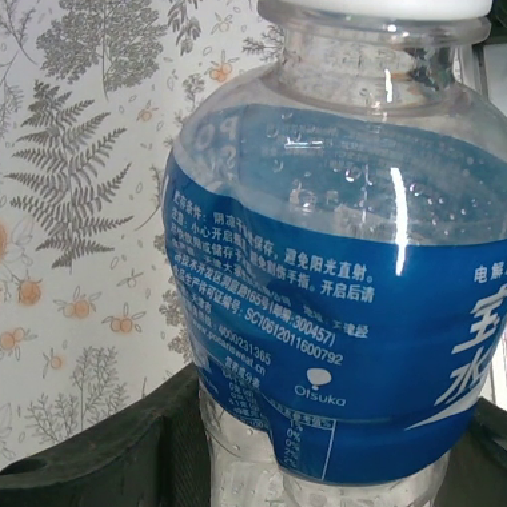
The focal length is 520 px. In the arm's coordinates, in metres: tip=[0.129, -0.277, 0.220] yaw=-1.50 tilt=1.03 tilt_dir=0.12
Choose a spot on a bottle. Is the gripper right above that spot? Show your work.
Bottle: pixel (352, 199)
Going straight down, the gripper lands at: (320, 369)
Offset right in the picture ≈ 0.012 m
Offset up in the picture ≈ 0.018 m
Picture right, in the arm's axes = (cos(yaw), sin(yaw)) = (cos(-1.50), sin(-1.50)) = (0.071, -0.997)
Picture up, in the arm's axes = (-sin(yaw), cos(yaw)) = (0.997, 0.071)
Move = offset right × picture right + offset up × picture up = 0.012 × (0.071, -0.997) + 0.018 × (0.997, 0.071) = (0.019, -0.011) m
Goal = tip + move = (0.129, -0.277) + (0.019, -0.011) = (0.148, -0.288) m
Distance to move = √(0.019² + (-0.011)²) = 0.022 m
Lined up (within 0.02 m)? 0.022 ≥ 0.02, so no
